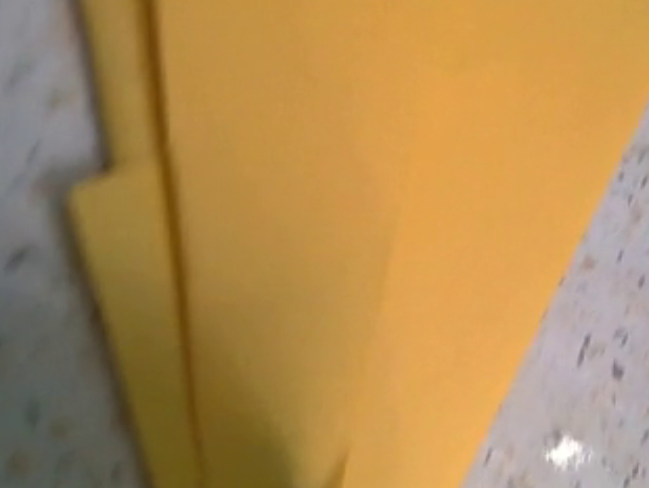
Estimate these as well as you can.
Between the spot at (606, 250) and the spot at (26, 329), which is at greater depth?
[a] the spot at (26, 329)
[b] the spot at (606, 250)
[b] the spot at (606, 250)
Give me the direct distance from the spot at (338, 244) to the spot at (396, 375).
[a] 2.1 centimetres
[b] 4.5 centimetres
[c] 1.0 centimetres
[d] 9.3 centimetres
[a] 2.1 centimetres
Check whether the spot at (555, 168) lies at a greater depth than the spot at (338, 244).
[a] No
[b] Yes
[b] Yes
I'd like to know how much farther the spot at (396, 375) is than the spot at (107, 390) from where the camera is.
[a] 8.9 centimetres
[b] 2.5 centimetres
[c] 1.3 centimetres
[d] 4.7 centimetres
[b] 2.5 centimetres
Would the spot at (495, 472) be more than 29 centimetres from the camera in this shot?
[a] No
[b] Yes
[a] No
